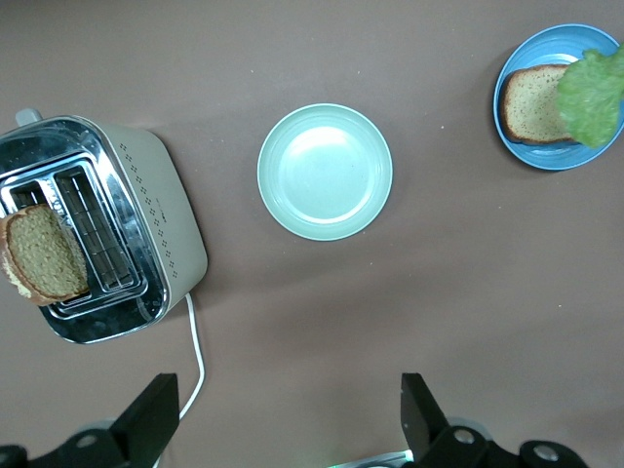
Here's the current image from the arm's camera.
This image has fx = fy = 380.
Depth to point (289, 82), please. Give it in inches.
About 21.9 inches.
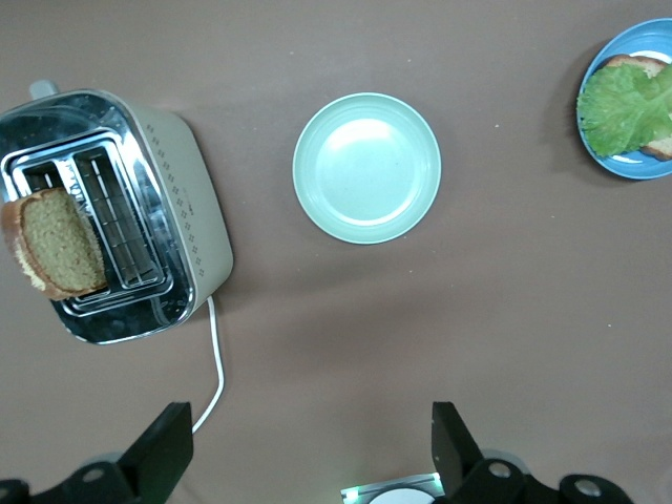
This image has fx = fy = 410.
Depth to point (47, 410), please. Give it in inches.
About 25.6 inches.
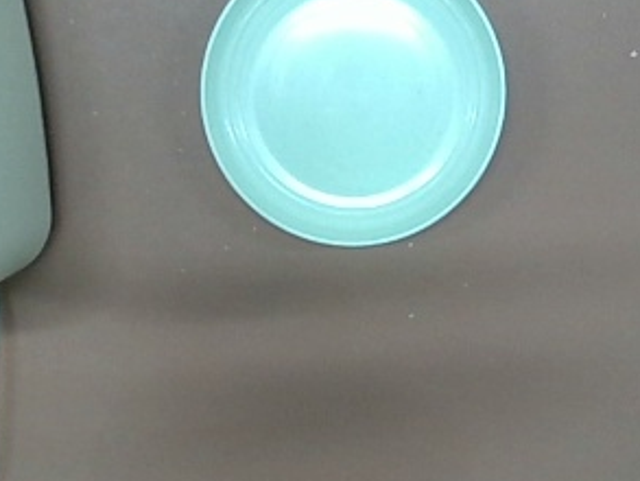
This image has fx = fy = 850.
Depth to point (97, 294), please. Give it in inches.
About 24.1 inches.
